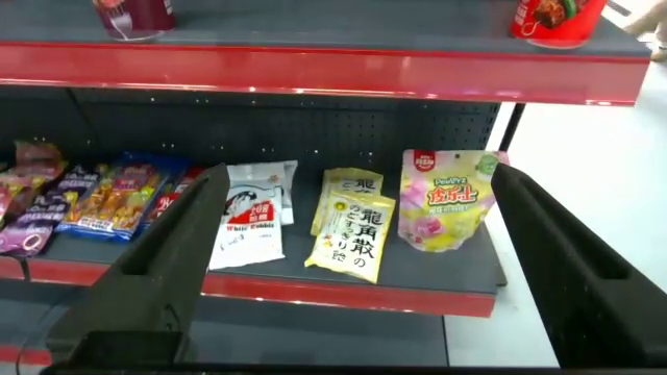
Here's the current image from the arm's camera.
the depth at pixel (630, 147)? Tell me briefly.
Around 160.9 cm.
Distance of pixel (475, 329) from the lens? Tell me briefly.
It's about 104.5 cm away.
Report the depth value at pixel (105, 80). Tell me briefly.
Roughly 34.5 cm from the viewpoint.
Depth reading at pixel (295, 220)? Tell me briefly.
That's 70.9 cm.
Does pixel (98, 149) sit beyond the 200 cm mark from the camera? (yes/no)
No.
